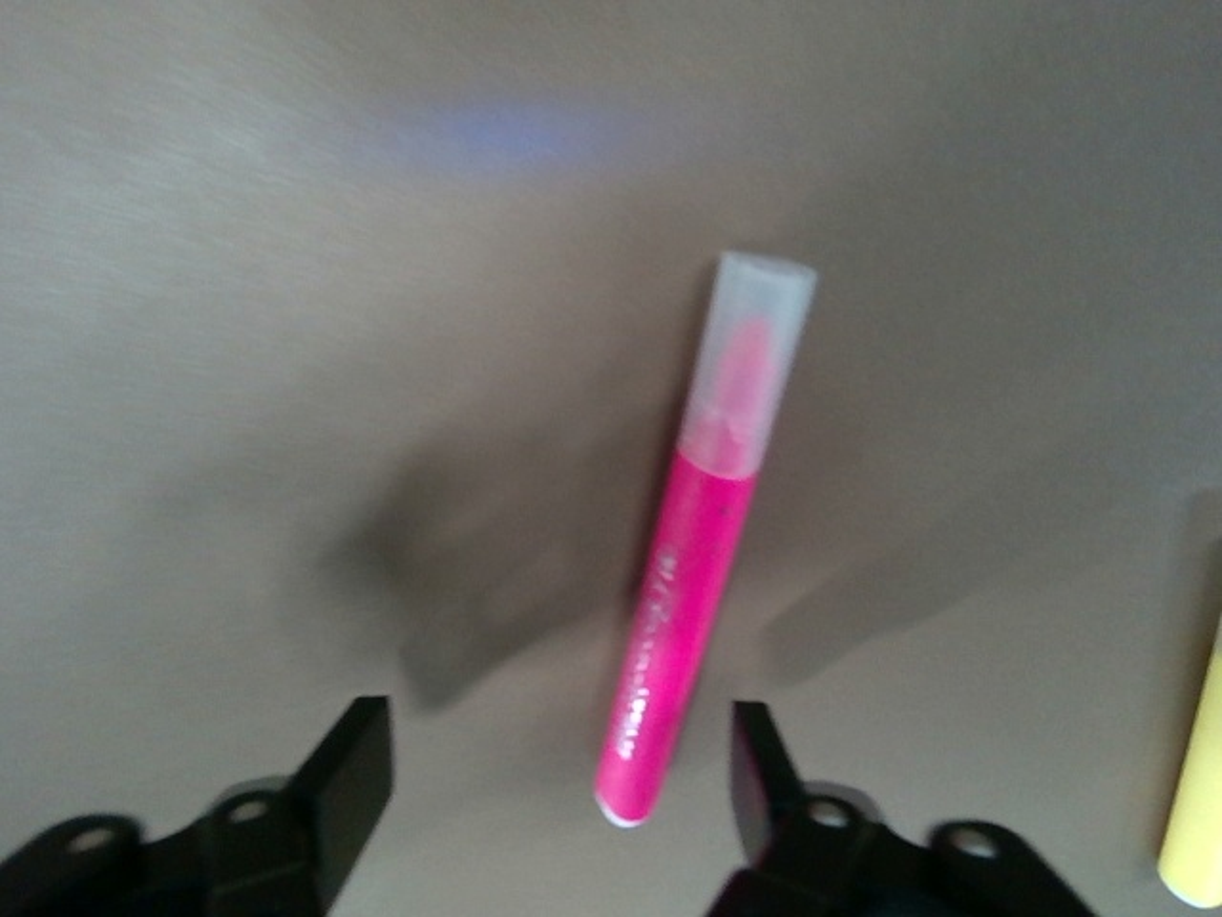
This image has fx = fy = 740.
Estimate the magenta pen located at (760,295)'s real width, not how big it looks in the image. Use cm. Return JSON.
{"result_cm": 1.5}
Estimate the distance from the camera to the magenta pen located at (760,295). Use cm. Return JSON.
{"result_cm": 12.3}
